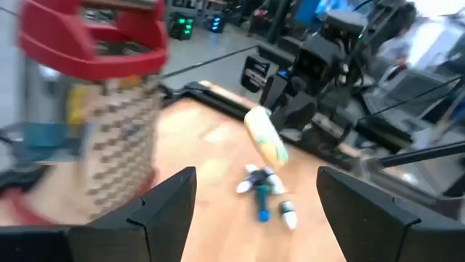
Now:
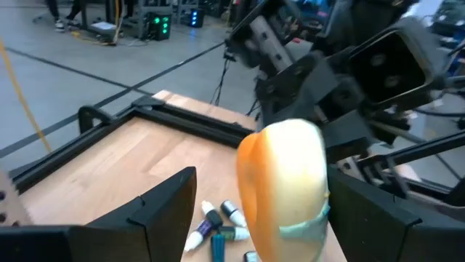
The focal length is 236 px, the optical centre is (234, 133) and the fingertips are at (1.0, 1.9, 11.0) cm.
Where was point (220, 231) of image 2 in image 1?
[263, 184]
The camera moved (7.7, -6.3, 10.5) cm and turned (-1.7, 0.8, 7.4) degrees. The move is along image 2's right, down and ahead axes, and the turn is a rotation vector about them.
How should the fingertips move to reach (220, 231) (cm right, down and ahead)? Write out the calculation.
In image 1: (263, 184)
Lens distortion: small
With the camera's turn undone = (263, 184) rotated by (1.7, -0.8, -7.4) degrees = (265, 173)
Parallax in y = 173 - 231 = -58 px
Pixels from centre = 173 - 133 = 40 px
Depth = (focal length * move down - pixels from centre * move ahead) / parallax = (236 * (-6.3) - 40 * 10.5) / (-58) = (-1486.8 - 420) / (-58) = -1906.8 / (-58) = 32.9 cm
Right of the camera = (x - centre x) * depth / focal length = (220 - 234) * 32.9 / 236 = -2.0 cm
Down from the camera = (y - centre y) * depth / focal length = (231 - 133) * 32.9 / 236 = 13.7 cm
From the fingertips = (right, down, depth) - fingertips = (-2.0, 13.7, 32.9) - (1.0, 1.9, 11.0) = (-3.0, 11.8, 21.9) cm
If I closed now, would that point be between the fingertips? no
